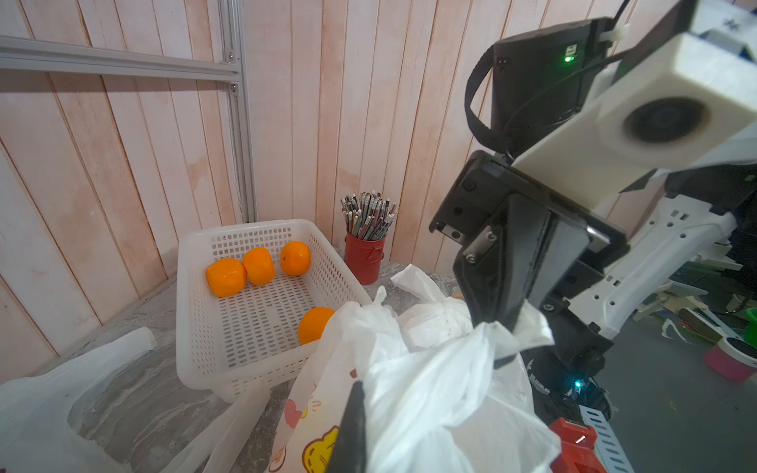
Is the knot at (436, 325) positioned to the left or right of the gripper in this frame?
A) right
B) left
A) right
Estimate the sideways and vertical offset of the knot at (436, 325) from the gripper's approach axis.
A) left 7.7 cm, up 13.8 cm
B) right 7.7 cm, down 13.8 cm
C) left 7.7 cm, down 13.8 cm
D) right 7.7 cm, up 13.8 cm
B) right 7.7 cm, down 13.8 cm
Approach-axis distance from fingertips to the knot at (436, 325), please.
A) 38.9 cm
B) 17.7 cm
B) 17.7 cm
